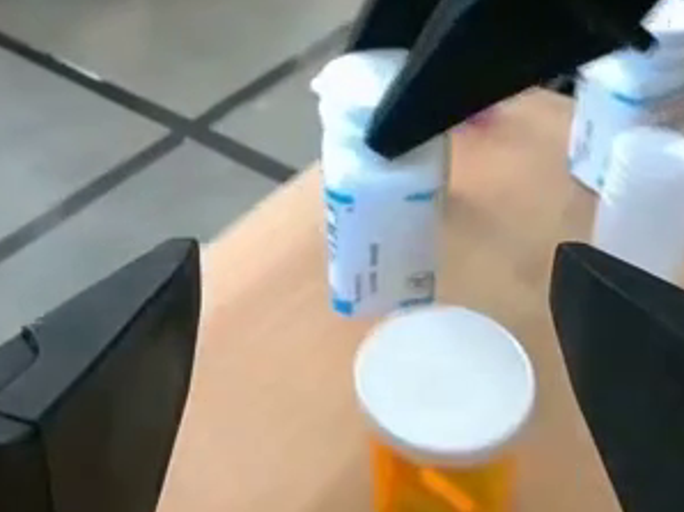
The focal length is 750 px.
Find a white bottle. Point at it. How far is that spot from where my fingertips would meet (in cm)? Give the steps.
Where the fingertips would meet: pixel (392, 278), depth ~ 11.0 cm
White bottle: pixel (382, 191), depth ~ 23.4 cm
Forward = object depth - fingertip depth = 23.4 - 11.0 = 12.4 cm
Right of the fingertips ~ 0.8 cm
Down from the fingertips ~ -0.5 cm
Total distance = sqrt(forward**2 + right**2 + down**2) = sqrt(12.4**2 + 0.8**2 + (-0.5)**2) = 12.4 cm
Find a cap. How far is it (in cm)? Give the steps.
Location: (444, 370)
Edges: (356, 385), (533, 385)
Size in the image = 533 - 356 = 177 px
Real size ~ 4.4 cm
Distance from the camera = focal length * real size / size in the image = 750 * 4.4 / 177 = 18.6 cm
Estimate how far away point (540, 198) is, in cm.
34.0
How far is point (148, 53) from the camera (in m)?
2.687
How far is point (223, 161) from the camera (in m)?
2.084
